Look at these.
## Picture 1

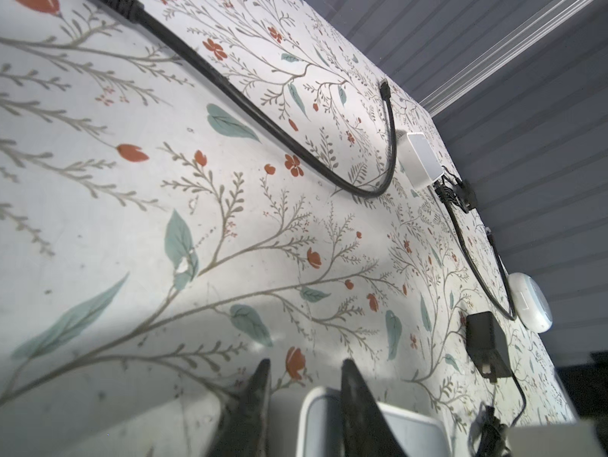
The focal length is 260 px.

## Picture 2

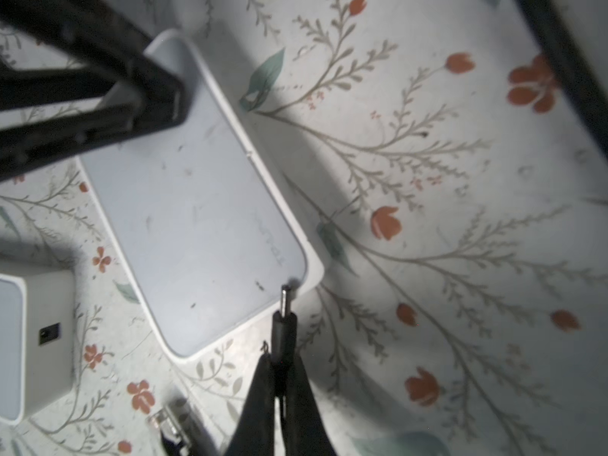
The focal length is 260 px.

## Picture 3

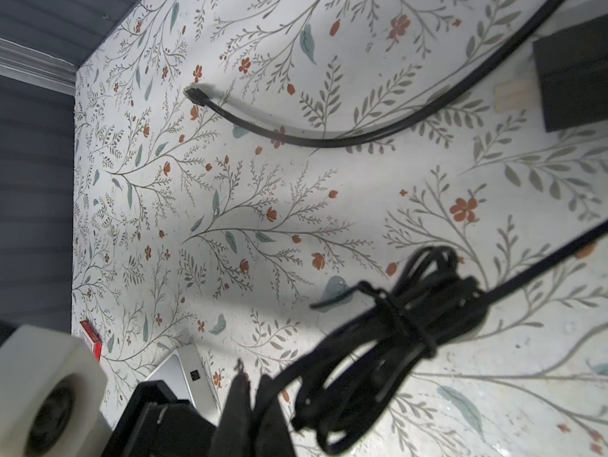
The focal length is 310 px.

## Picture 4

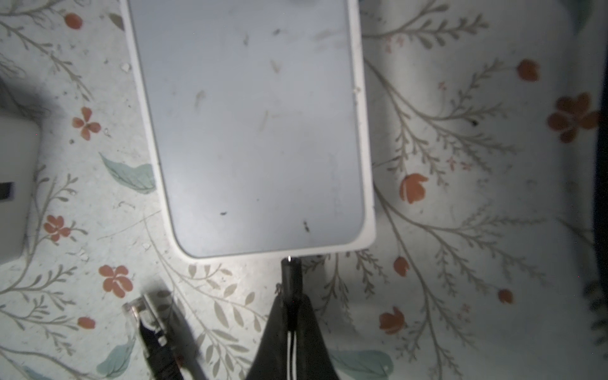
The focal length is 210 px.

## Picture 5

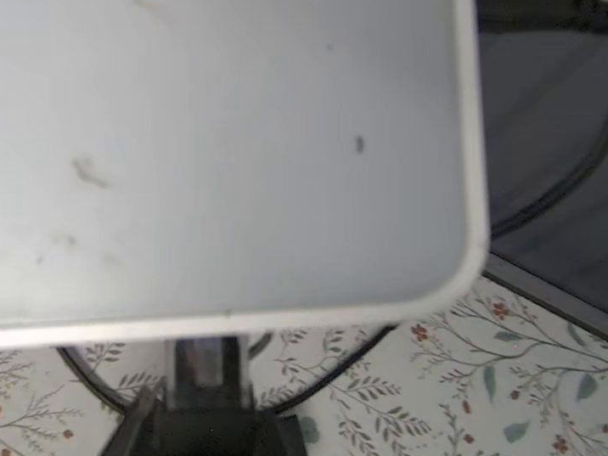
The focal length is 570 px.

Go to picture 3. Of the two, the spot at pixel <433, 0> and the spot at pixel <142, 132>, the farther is the spot at pixel <142, 132>.
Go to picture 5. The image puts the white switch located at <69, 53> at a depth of 0.071 meters.
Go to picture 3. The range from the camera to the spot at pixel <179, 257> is 0.336 meters.
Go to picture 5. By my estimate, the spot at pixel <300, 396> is 0.511 meters from the camera.
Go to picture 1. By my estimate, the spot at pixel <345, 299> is 0.154 meters from the camera.
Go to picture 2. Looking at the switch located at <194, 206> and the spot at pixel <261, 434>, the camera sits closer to the spot at pixel <261, 434>.
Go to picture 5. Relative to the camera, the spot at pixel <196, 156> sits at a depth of 0.075 meters.
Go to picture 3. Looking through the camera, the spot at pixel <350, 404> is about 0.108 meters away.
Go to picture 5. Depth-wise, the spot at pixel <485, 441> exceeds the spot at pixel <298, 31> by 0.485 meters.
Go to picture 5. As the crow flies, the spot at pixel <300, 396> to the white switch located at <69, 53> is 0.464 meters.
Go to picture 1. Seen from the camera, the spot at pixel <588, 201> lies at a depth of 0.508 meters.
